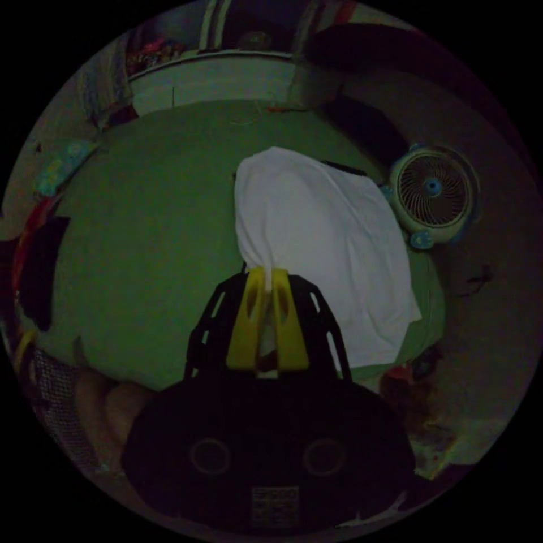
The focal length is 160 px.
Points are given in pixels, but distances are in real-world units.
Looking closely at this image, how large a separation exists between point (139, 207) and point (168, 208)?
0.125 m

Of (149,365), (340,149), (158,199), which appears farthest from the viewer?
(340,149)

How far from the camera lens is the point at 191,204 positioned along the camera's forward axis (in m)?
0.413

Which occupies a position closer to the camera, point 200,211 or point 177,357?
point 177,357

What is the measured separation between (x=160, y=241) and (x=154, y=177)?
0.328 metres

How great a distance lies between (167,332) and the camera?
308 mm

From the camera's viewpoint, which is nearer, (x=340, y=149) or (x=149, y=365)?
(x=149, y=365)

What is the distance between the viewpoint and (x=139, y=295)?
31.9cm

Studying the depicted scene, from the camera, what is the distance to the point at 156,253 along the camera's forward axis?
0.356 meters

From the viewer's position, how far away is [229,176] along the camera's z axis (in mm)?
467

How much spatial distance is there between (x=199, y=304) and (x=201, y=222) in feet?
0.722

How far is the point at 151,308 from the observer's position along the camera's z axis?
31.6 cm

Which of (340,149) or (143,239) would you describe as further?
(340,149)

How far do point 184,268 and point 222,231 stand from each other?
136mm

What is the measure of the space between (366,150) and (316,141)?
40.7cm

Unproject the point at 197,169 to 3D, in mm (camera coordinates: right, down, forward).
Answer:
(-273, -387, 466)

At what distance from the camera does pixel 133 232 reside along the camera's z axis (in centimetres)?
36.2

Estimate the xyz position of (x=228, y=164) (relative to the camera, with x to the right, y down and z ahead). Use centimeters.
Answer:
(-16.2, -41.4, 49.0)

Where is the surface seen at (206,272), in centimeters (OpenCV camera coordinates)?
(-15.8, -1.0, 35.9)

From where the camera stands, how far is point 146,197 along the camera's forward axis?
15.90 inches

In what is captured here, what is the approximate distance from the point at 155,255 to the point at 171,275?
8.2 cm

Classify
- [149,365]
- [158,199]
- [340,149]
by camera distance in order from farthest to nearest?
[340,149] > [158,199] > [149,365]

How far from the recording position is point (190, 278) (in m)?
0.351
